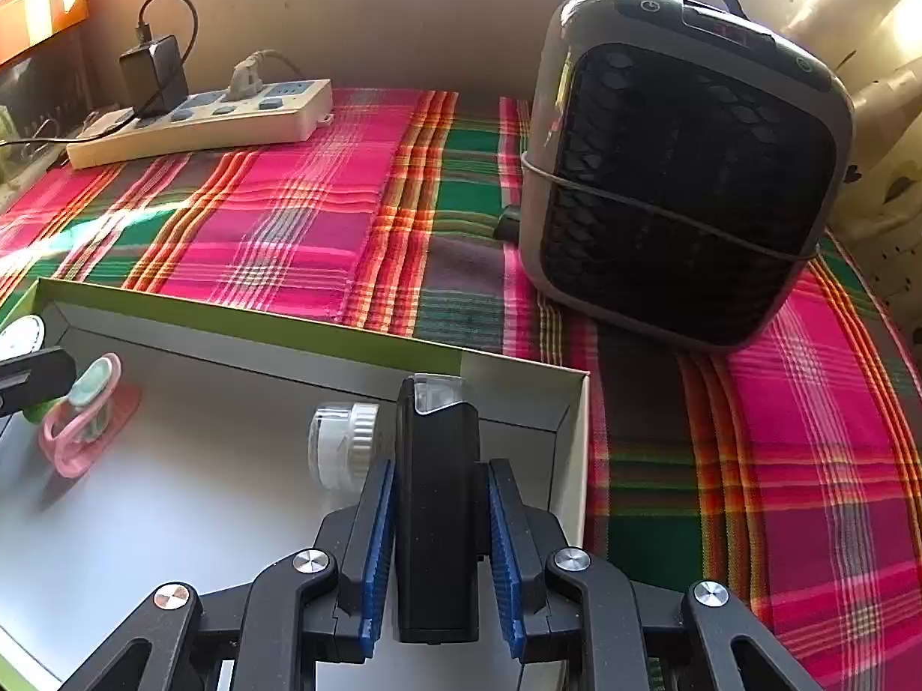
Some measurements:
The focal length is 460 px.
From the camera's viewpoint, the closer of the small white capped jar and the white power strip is the small white capped jar.
